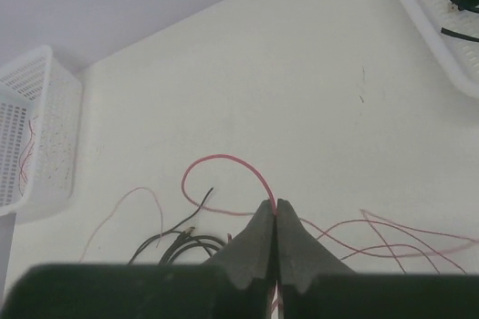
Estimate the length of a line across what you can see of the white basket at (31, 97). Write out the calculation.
True size ≈ 36.3 cm
Edge pixels: (32, 50), (32, 218)
Size in pixels = 218 − 50 = 168 px
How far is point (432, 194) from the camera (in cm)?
42.2
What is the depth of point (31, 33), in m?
0.708
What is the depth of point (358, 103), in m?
0.496
